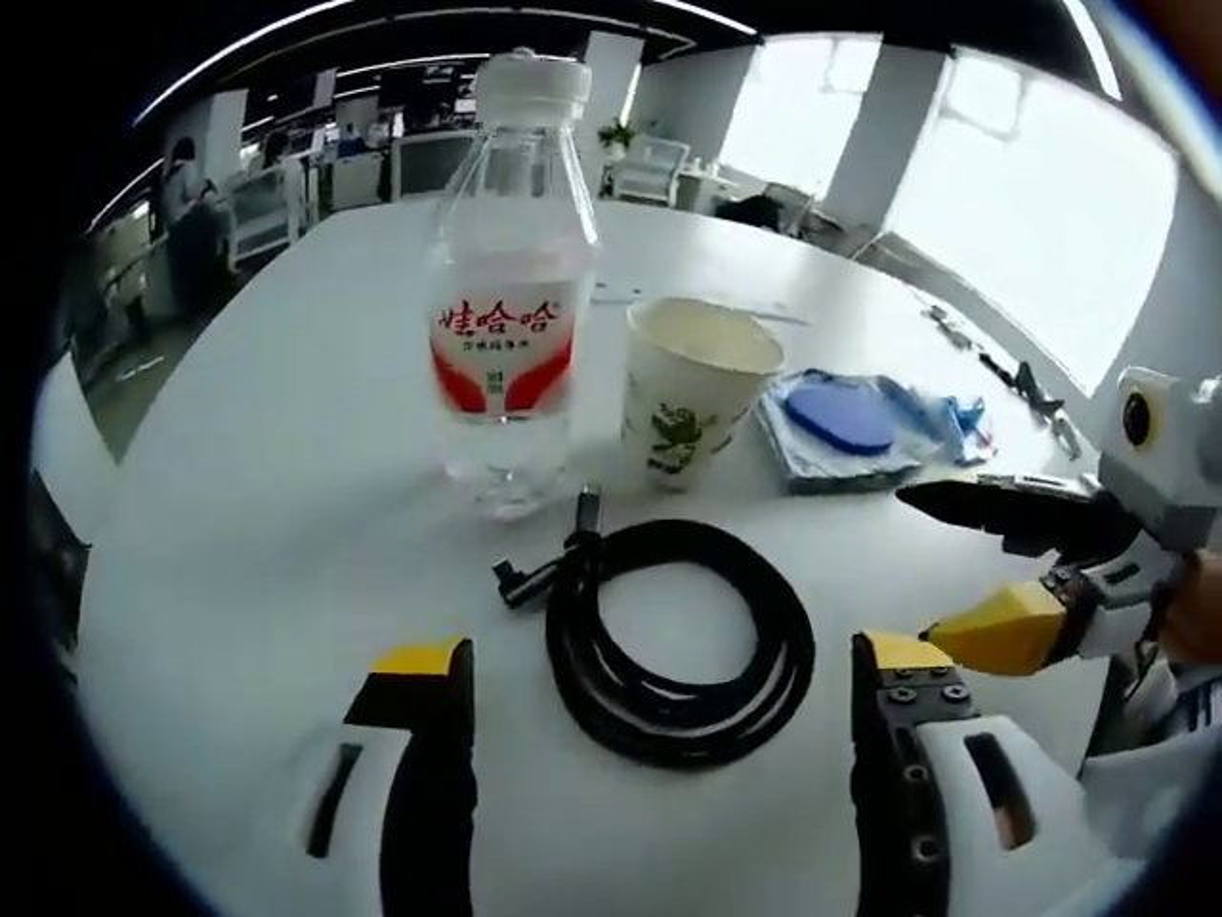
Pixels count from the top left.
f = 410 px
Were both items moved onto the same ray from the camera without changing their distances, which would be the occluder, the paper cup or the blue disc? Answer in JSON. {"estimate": "the paper cup"}
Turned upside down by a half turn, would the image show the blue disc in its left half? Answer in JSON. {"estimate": "yes"}
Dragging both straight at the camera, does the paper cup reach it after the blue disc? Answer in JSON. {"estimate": "no"}
